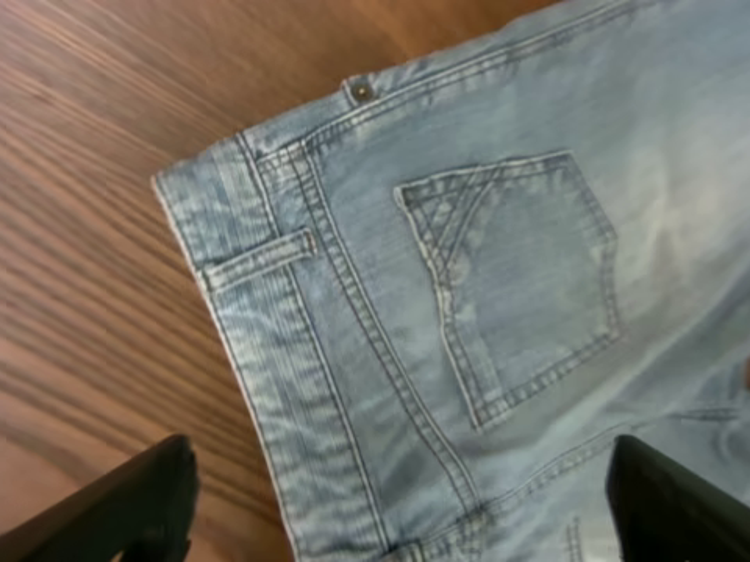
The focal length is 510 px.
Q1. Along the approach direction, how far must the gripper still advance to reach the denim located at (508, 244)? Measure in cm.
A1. 19.3

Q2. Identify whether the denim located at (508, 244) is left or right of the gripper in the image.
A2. right

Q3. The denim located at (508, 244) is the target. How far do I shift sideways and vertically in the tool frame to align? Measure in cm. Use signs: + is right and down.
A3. 5.7, 3.3

